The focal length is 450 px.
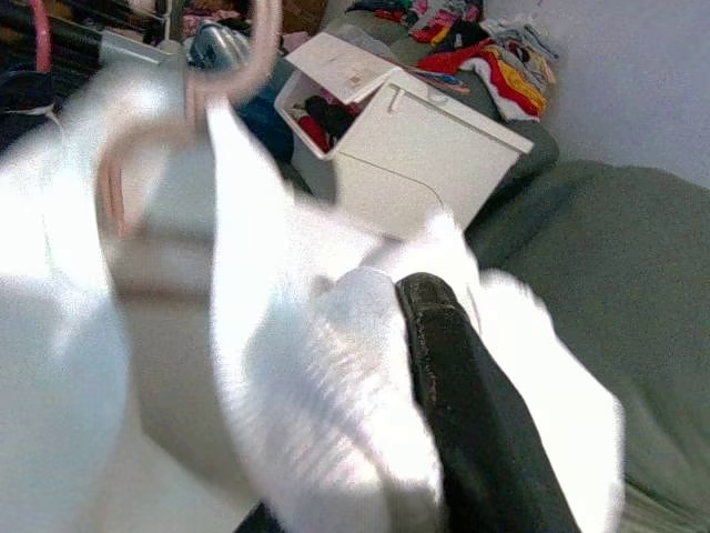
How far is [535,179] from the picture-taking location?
0.953 meters

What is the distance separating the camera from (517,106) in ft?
3.662

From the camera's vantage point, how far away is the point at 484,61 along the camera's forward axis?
1.131 meters

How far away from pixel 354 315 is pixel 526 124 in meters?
1.175

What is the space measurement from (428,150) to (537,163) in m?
0.351

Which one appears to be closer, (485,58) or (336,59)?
(336,59)

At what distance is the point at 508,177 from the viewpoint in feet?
3.161

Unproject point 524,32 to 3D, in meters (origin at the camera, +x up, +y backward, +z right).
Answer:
(0.575, -1.124, 0.423)

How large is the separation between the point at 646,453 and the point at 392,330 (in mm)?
718

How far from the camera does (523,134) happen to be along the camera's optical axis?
105.1cm

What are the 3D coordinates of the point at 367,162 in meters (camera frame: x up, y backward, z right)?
(0.169, -0.771, 0.019)

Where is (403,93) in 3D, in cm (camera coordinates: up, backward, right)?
(27.1, -72.6, 7.6)

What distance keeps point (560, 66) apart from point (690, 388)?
897 millimetres

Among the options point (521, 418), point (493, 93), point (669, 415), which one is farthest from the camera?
point (493, 93)

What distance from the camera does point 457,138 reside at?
0.815 metres

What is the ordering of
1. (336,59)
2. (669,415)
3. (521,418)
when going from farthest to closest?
(336,59), (669,415), (521,418)

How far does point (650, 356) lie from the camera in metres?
0.628

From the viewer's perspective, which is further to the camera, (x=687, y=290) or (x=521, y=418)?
(x=687, y=290)

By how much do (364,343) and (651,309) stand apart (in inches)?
28.57

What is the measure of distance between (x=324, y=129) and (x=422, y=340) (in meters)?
0.851

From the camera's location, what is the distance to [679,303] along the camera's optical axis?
63.1cm

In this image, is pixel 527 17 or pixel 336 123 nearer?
pixel 336 123

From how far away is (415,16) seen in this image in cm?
142.0
